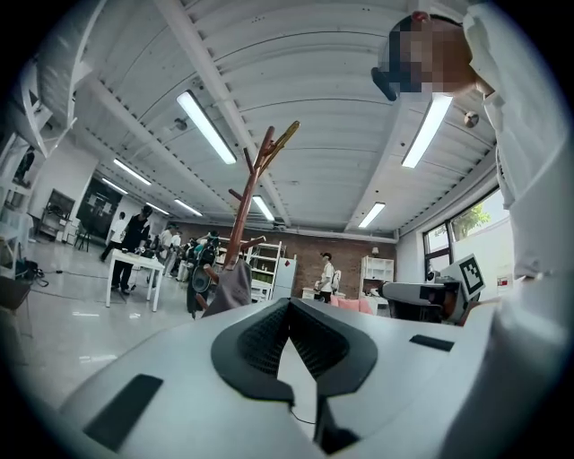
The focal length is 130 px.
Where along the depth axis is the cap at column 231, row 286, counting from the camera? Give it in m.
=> 0.31
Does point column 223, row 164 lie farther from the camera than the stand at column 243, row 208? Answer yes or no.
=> Yes
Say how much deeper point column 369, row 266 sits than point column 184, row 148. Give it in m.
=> 1.80
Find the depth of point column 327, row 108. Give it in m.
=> 1.24
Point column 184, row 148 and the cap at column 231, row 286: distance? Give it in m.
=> 3.11
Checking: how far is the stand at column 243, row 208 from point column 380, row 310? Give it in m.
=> 4.74
